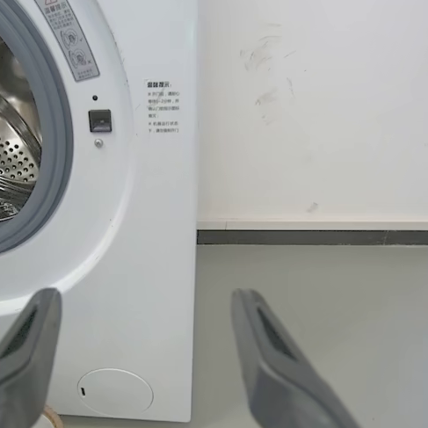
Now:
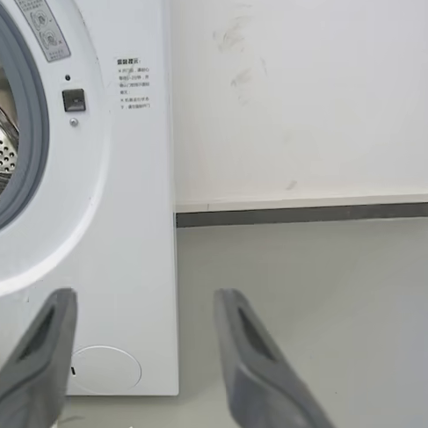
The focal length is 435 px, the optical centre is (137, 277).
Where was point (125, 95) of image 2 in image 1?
[153, 118]
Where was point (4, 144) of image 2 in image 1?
[24, 155]
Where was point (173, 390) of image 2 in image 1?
[185, 417]
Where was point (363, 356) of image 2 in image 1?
[382, 390]
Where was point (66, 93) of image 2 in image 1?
[92, 113]
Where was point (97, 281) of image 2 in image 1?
[113, 300]
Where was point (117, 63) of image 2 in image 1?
[147, 86]
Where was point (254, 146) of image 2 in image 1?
[277, 166]
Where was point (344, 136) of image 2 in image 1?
[370, 160]
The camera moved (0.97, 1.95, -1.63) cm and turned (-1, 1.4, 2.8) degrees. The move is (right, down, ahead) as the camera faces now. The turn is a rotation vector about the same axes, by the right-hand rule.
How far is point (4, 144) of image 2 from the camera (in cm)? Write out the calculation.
In image 1: (24, 155)
Lens distortion: small
Without the rotation = (24, 155) rotated by (1, -1.4, -2.8) degrees = (6, 152)
Disparity in y = 152 − 144 = 8 px, too small to triangulate
Depth by eye ≈ 86.0 cm
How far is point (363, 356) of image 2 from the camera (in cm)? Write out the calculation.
In image 1: (382, 390)
Lens distortion: small
Without the rotation = (382, 390) rotated by (1, -1.4, -2.8) degrees = (372, 369)
Disparity in y = 369 − 356 = 13 px
Pixels from centre = 369 − 277 = 92 px
Depth = (focal length × move down − pixels from centre × move ahead) / disparity = (435 × 1.95 − 92 × (-1.63)) / 13 = (848.25 − (-149.96)) / 13 = 998.21 / 13 = 76.8 cm
